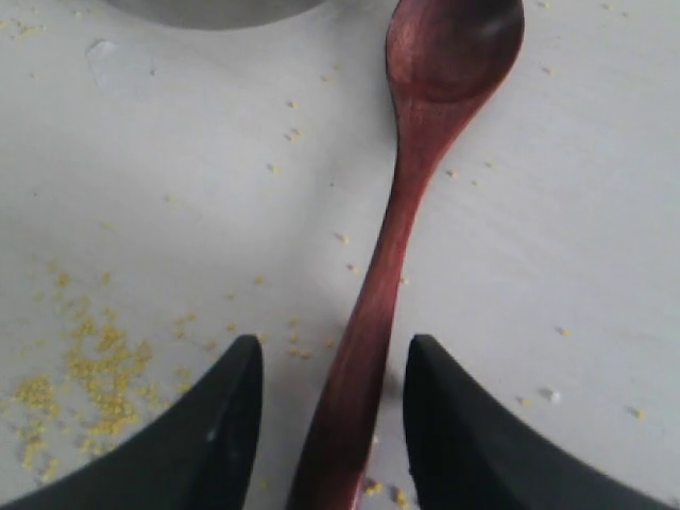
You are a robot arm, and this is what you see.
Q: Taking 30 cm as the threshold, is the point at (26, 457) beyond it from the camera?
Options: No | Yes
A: No
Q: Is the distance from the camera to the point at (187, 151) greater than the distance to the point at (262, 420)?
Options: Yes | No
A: Yes
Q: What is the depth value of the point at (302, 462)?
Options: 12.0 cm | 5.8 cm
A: 12.0 cm
